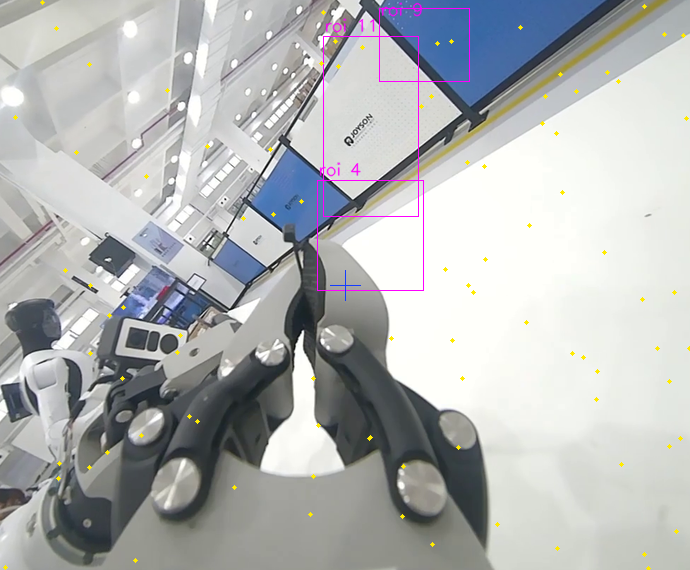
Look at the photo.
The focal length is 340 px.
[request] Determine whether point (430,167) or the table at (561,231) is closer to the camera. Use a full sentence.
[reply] Out of point (430,167) and the table at (561,231), closest to the camera is the table at (561,231).
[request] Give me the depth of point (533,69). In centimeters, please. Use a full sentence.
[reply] From the lens, point (533,69) is about 197 centimetres away.
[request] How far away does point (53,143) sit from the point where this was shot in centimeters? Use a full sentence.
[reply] Point (53,143) has a depth from the camera of 446 centimetres.
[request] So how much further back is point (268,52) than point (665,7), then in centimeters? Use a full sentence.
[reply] Behind point (665,7), at a greater camera distance, sits point (268,52), by 464 centimetres.
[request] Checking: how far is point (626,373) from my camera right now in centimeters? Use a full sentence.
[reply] Point (626,373) is at a depth of 19 centimetres.
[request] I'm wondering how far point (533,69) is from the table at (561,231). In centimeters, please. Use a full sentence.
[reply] distance from the table at (561,231) to point (533,69) is roughly 230 centimetres
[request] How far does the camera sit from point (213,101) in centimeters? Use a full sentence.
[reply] In camera coordinates, point (213,101) has a depth of 580 centimetres.
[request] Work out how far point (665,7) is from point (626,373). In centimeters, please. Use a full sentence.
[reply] Going straight from point (665,7) to point (626,373) covers 210 centimetres.
